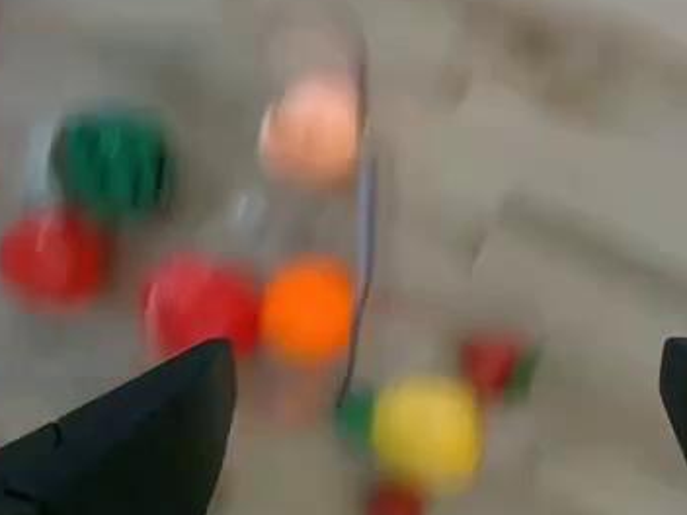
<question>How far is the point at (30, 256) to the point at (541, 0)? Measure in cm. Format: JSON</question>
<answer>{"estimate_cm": 30.7}</answer>
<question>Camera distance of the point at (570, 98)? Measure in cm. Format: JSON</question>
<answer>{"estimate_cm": 32.5}</answer>
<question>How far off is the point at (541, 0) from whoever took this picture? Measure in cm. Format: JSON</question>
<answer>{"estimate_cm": 33.2}</answer>
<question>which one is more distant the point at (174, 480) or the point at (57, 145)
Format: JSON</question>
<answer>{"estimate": "point at (57, 145)"}</answer>
